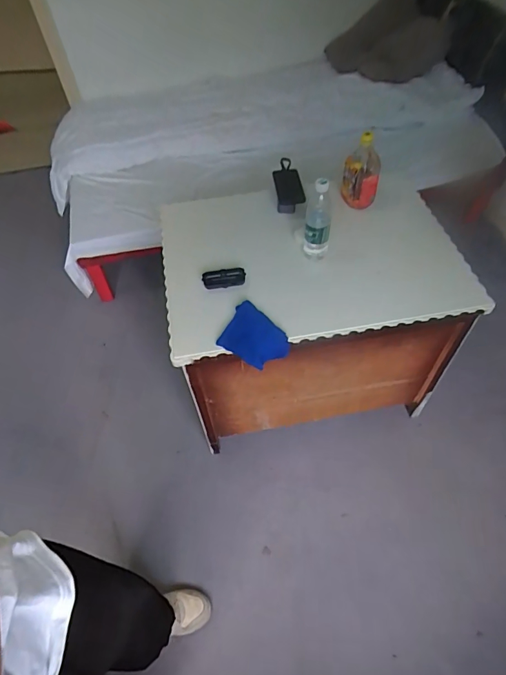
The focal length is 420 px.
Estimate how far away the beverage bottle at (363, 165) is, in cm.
111.4
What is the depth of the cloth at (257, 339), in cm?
101.5
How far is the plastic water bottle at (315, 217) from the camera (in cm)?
106.4
